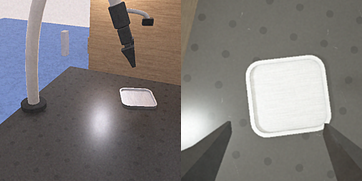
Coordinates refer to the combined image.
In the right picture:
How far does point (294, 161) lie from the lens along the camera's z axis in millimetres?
272

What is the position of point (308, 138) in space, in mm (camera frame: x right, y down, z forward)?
(66, 85, 273)

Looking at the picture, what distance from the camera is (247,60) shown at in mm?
282

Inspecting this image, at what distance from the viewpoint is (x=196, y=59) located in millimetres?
284

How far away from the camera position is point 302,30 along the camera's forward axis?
281 millimetres

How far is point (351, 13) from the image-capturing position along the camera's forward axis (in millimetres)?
280

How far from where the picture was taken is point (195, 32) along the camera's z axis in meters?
0.286

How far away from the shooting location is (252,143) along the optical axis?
0.275 meters

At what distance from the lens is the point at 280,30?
282mm

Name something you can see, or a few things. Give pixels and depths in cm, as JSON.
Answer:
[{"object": "tray", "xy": [288, 96], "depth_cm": 27.4}]

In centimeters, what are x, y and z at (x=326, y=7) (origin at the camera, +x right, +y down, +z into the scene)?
(10.3, -15.4, 28.2)
